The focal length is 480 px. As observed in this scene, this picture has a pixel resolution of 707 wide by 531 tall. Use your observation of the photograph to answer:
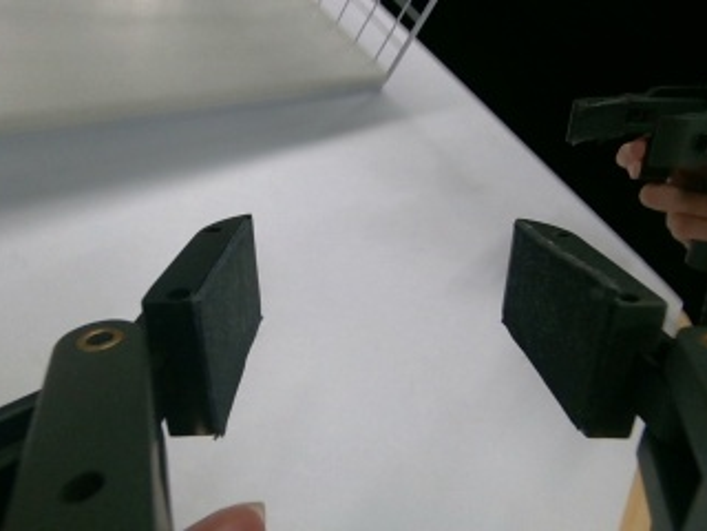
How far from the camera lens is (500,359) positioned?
0.916 feet

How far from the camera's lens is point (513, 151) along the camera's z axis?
0.478 m

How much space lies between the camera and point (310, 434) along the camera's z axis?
194mm

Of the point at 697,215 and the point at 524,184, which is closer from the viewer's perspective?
the point at 697,215

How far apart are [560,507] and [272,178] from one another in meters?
0.229

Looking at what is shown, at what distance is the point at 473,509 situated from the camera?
21.1 cm

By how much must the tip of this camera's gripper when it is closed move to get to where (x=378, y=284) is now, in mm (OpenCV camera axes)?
(10, 15, 159)

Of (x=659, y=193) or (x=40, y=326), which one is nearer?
(x=40, y=326)

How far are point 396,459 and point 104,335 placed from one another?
16.3cm

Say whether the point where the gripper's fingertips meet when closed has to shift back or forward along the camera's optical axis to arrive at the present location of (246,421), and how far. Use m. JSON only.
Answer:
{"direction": "forward", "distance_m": 0.076}

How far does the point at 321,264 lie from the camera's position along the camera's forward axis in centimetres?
25.4

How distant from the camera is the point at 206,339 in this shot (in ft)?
0.255

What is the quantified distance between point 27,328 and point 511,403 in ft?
0.748

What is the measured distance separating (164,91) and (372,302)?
0.157 meters

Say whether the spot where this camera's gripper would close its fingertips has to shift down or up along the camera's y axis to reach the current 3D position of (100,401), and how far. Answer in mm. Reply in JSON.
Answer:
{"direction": "down", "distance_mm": 21}

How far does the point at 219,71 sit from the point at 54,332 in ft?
0.614

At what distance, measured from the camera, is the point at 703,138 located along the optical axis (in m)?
0.224

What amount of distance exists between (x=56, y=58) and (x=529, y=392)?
11.93 inches

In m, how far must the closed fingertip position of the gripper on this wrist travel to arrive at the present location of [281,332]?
0.120

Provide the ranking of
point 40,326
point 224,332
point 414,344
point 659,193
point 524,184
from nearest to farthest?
point 224,332 → point 40,326 → point 414,344 → point 659,193 → point 524,184

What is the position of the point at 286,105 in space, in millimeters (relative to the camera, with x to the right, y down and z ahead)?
(-46, -109, 325)

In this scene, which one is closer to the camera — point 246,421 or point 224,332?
point 224,332

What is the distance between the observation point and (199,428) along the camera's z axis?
0.267ft

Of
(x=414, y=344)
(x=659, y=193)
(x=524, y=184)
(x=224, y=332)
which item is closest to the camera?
(x=224, y=332)

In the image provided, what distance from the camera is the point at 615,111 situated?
0.278m

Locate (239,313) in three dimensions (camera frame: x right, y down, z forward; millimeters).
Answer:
(-23, 10, 98)

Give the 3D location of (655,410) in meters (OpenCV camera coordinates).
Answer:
(0.046, 0.022, 0.073)
